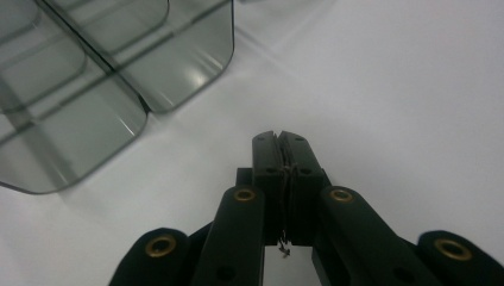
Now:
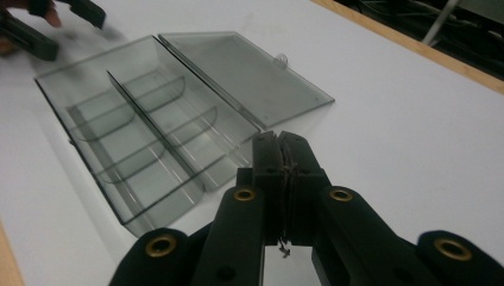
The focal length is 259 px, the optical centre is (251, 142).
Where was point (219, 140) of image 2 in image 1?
[175, 40]
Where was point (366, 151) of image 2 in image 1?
[403, 44]
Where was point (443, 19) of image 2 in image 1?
out of view
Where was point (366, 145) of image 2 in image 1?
[402, 36]
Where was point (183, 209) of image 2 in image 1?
[118, 144]
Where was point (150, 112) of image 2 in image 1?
[68, 10]
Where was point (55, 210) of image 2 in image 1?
out of view
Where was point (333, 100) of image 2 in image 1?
out of view
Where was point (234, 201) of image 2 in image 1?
on the gripper
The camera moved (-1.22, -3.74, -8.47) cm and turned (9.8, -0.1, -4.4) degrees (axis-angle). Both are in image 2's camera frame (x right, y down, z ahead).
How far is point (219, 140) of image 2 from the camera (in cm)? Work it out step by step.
In image 1: (175, 40)
Lens distortion: small
Without the rotation = (175, 40) rotated by (-9.8, 0.1, 4.4) degrees = (185, 83)
Parallax in y = 83 - 140 = -57 px
Pixels from centre = 83 - 142 = -59 px
Depth = (focal length * move down - pixels from centre * move ahead) / parallax = (259 * (-3.74) - (-59) * (-8.47)) / (-57) = (-968.66 - 499.73) / (-57) = -1468.39 / (-57) = 25.8 cm
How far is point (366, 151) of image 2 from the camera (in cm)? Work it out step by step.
In image 1: (403, 44)
Lens distortion: small
Without the rotation = (403, 44) rotated by (-9.8, 0.1, 4.4) degrees = (402, 103)
Parallax in y = 103 - 151 = -48 px
Pixels from centre = 103 - 142 = -39 px
Depth = (focal length * move down - pixels from centre * move ahead) / parallax = (259 * (-3.74) - (-39) * (-8.47)) / (-48) = (-968.66 - 330.33) / (-48) = -1298.99 / (-48) = 27.1 cm
